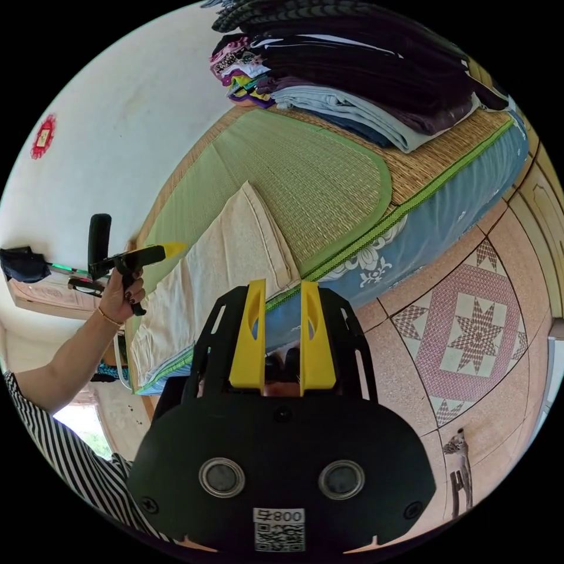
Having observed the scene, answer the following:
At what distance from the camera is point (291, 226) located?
0.731ft

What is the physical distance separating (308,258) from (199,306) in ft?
0.783

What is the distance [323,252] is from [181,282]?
331 mm

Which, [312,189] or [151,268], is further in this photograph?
[151,268]

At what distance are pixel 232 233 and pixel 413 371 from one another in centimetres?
78.3

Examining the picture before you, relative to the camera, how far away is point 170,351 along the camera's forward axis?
0.343 metres

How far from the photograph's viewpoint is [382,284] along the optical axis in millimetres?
224

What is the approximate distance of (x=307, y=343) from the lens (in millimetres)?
74

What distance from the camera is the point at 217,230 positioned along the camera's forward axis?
12.02 inches

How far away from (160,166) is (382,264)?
1114 millimetres

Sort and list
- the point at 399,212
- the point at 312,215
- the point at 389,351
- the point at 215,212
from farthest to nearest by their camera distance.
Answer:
the point at 389,351 → the point at 215,212 → the point at 312,215 → the point at 399,212

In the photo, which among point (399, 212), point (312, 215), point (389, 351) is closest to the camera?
point (399, 212)

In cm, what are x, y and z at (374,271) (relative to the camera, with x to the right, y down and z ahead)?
(12.0, -1.5, 19.4)

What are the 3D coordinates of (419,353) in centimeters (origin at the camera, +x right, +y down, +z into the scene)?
(54.3, 27.5, 47.4)

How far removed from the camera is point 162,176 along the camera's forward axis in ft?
2.240

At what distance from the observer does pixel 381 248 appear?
17.3 cm

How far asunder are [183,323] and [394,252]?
1.365ft

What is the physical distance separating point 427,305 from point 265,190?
68.6 centimetres

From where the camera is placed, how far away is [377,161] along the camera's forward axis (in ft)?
0.547

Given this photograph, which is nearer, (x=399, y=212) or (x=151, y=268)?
(x=399, y=212)

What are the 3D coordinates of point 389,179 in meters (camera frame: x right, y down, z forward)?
(0.134, -0.129, 0.157)

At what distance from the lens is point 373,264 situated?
0.186 metres

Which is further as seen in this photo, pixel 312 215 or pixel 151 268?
pixel 151 268
